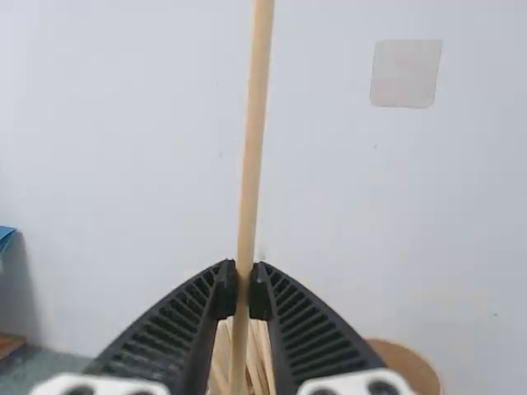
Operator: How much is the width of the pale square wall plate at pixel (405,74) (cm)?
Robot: 5.6 centimeters
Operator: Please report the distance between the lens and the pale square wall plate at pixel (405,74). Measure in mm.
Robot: 333 millimeters
